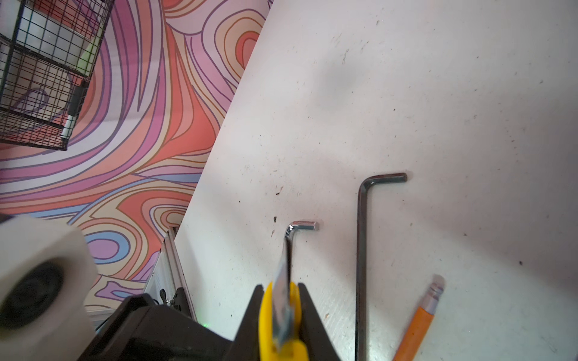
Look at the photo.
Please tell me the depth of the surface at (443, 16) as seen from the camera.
about 20.8 cm
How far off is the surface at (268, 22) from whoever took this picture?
about 49.6 cm
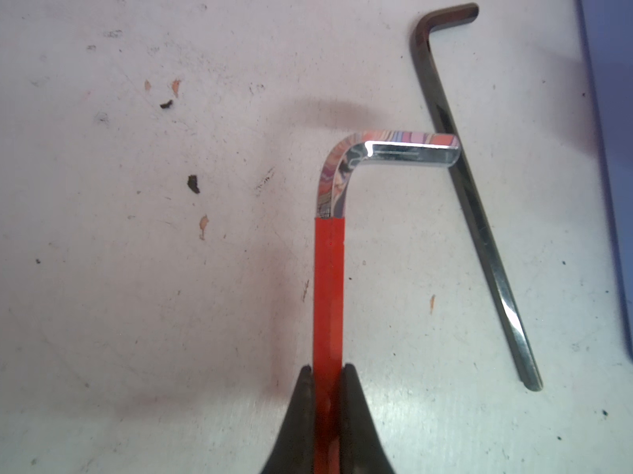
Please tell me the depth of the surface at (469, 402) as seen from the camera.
about 14.2 cm
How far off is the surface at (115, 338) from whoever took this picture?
about 11.9 cm
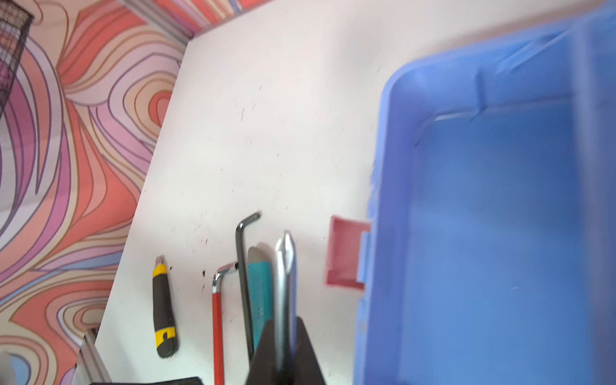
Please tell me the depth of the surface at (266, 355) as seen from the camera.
about 7.5 cm
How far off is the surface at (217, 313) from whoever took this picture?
about 34.2 cm
